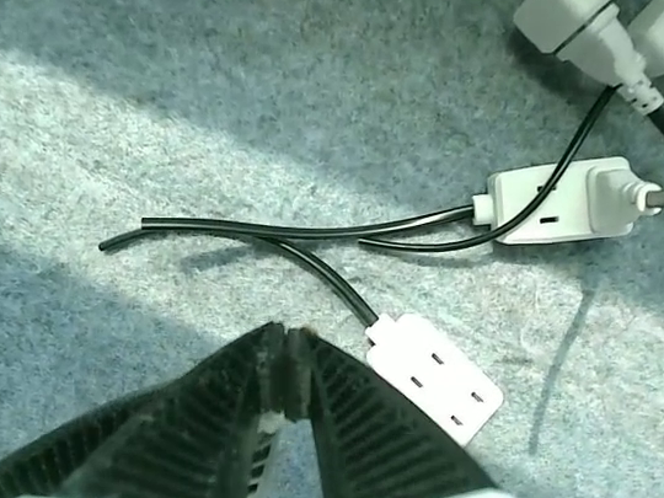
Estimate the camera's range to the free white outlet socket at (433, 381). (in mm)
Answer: about 219mm
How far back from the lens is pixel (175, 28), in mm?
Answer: about 198mm
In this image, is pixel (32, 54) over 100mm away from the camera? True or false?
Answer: true
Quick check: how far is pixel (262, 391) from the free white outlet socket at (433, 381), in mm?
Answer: about 123mm
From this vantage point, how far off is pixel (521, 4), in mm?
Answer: about 193mm
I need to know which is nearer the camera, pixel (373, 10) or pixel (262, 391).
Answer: pixel (262, 391)
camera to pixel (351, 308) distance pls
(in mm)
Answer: about 214mm
